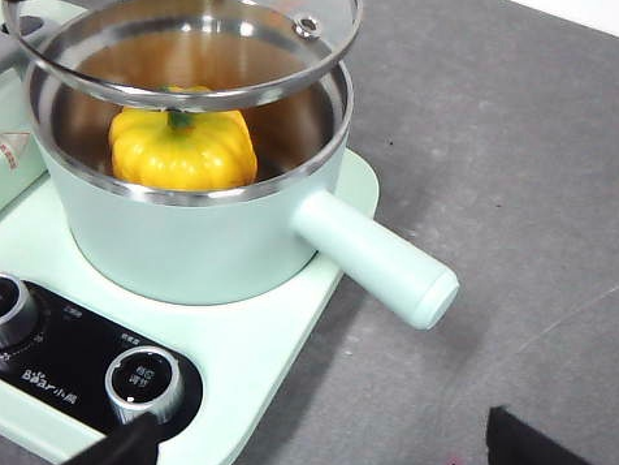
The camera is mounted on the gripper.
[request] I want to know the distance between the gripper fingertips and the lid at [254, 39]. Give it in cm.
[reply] 27.7 cm
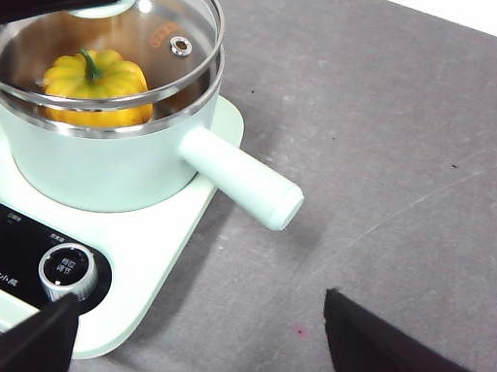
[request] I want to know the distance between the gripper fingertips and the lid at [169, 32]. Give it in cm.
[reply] 25.4 cm
